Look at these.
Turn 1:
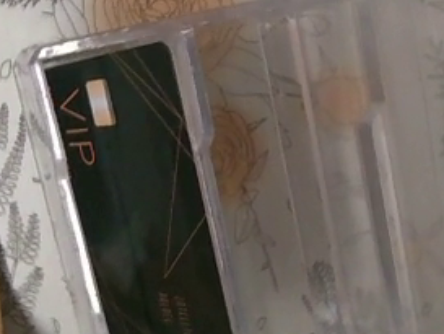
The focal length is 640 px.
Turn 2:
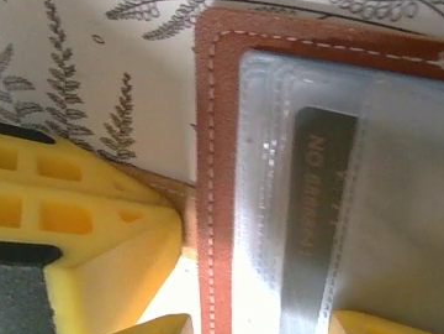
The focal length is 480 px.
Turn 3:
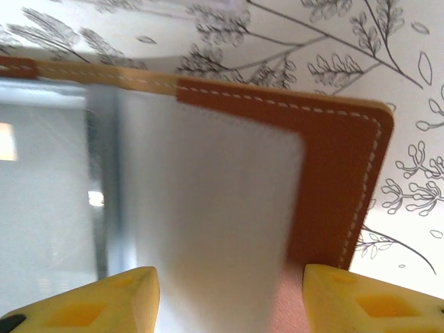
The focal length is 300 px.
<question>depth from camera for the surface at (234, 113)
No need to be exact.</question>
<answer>9 centimeters</answer>
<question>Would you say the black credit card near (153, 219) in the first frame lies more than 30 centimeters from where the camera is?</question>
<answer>no</answer>
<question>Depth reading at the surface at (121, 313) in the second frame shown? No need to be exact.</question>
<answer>10 centimeters</answer>
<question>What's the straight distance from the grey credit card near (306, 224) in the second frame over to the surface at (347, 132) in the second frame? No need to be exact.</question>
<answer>2 centimeters</answer>
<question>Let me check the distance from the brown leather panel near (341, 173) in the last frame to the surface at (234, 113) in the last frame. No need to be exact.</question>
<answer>3 centimeters</answer>
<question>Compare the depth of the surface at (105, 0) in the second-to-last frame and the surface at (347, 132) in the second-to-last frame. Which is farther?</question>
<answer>the surface at (105, 0) in the second-to-last frame</answer>
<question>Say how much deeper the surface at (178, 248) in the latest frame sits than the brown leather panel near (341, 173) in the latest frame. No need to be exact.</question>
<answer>3 centimeters</answer>
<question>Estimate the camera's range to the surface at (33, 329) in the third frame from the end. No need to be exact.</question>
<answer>19 centimeters</answer>
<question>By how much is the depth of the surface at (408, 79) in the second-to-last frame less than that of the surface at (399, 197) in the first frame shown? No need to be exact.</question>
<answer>11 centimeters</answer>
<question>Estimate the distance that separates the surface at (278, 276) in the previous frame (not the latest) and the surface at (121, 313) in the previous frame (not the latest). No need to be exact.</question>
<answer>3 centimeters</answer>
